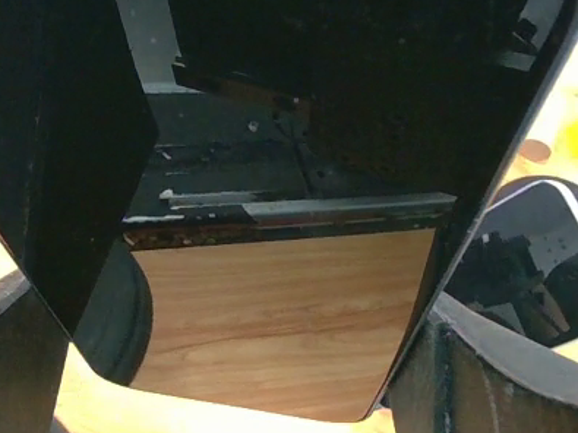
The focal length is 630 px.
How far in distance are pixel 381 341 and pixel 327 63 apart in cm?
6.3

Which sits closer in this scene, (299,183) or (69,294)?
(299,183)

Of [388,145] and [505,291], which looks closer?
[388,145]

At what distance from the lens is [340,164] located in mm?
85

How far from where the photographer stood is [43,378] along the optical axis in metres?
0.118

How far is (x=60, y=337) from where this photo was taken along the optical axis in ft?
0.420

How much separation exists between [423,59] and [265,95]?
0.061 ft

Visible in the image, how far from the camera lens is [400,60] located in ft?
0.220

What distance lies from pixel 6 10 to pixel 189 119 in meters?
0.025

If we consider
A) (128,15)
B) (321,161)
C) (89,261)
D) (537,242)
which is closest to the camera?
(128,15)

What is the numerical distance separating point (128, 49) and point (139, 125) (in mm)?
13

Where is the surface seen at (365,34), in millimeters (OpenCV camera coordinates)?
(8, -19, 65)

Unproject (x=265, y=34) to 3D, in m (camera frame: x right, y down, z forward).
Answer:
(-0.003, -0.019, 0.066)

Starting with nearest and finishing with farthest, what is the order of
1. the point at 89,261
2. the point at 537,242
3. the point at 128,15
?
1. the point at 128,15
2. the point at 89,261
3. the point at 537,242

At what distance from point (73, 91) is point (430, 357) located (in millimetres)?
73

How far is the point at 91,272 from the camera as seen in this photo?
109 mm

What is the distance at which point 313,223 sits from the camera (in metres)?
0.095

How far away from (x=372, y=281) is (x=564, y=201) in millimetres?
213

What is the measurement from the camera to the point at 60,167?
3.37 inches

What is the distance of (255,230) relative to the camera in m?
0.097

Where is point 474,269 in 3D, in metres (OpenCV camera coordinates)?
(0.091, 0.026, 0.316)

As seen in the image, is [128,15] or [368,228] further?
[368,228]

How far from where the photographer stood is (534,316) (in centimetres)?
29.6
